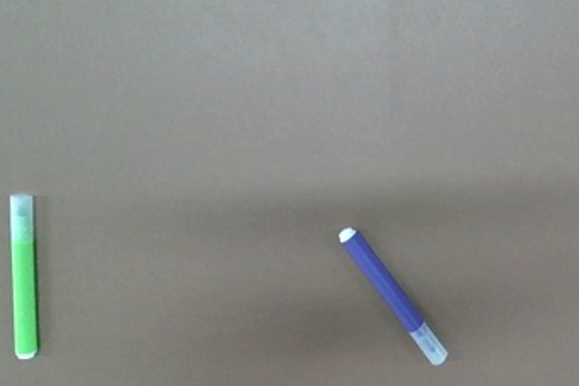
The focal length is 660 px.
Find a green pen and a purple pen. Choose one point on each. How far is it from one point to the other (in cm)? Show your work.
Green pen: pixel (24, 273), depth ≈ 50.7 cm
Purple pen: pixel (395, 293), depth ≈ 51.3 cm
Difference across the image ≈ 28.9 cm
Depth difference = 51.3 − 50.7 = 0.6 cm
Distance = √(difference across the image² + depth difference²) = √(28.9² + 0.6²) = 28.9 cm
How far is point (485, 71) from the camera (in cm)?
48.6
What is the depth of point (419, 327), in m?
0.522
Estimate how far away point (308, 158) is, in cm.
49.9
